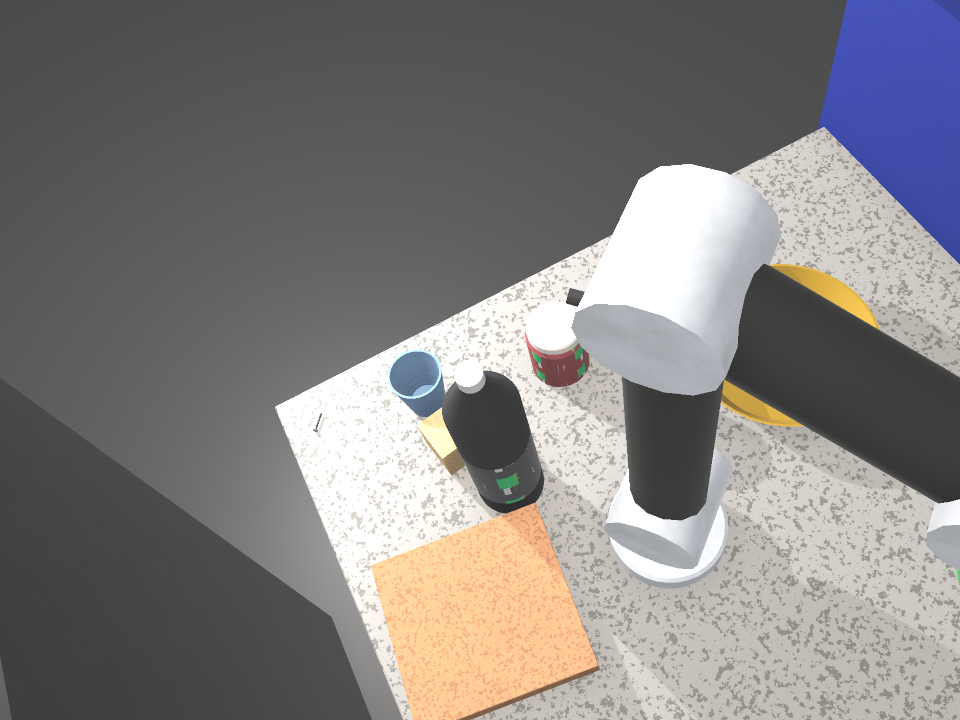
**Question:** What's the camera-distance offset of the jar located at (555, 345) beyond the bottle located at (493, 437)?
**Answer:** 0.6 ft

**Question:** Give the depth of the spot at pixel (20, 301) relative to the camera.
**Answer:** 8.9 ft

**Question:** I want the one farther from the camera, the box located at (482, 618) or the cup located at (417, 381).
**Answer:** The cup

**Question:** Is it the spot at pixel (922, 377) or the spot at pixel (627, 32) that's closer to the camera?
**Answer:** The spot at pixel (922, 377)

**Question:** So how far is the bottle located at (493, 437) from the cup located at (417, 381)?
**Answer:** 1.1 ft

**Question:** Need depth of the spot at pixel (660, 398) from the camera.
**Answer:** 2.3 ft

